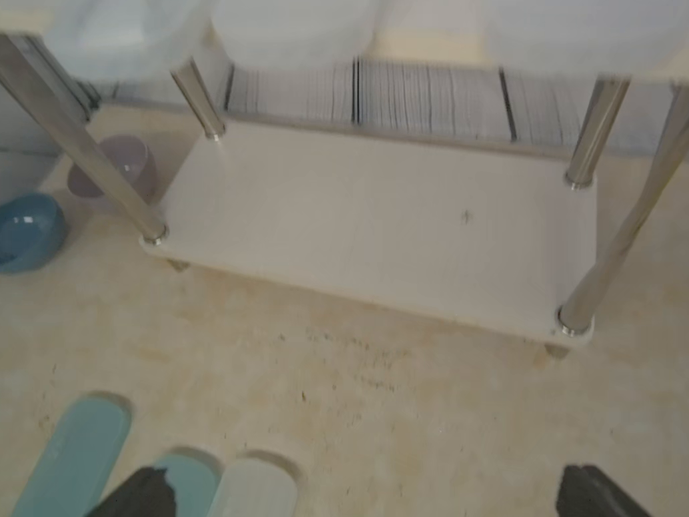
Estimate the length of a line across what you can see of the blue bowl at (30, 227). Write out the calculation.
Real size ≈ 12.1 cm
Edge pixels: (8, 273), (40, 193)
Apparent size = √((40 − 8)² + (273 − 193)²) = 86 px
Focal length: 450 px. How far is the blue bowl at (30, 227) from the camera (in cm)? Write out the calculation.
Depth = focal length × real size / apparent size = 450 × 12.1 / 86 = 63.3 cm
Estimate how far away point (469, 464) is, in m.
0.412
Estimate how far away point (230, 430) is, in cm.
45.7
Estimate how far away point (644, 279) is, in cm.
47.8
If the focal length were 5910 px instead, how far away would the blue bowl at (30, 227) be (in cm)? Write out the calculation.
Depth = focal length × real size / apparent size = 5910 × 12.1 / 86 = 831.5 cm
